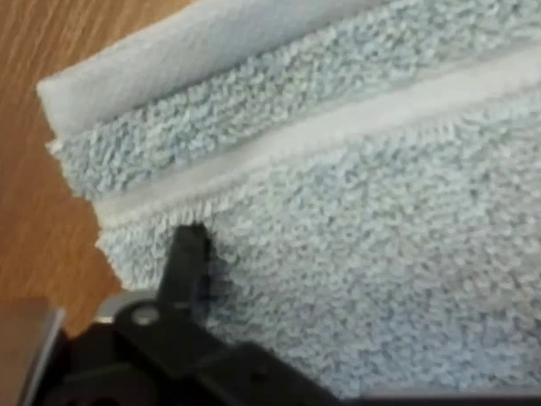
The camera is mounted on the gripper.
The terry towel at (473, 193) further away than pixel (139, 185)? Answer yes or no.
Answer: no
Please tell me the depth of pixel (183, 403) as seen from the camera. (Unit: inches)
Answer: 3.8 inches
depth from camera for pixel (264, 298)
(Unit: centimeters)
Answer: 15.8 centimeters
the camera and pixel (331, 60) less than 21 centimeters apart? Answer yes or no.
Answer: yes
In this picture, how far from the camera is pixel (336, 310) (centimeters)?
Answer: 15.2 centimeters
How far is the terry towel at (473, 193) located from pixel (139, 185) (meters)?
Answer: 0.081 meters
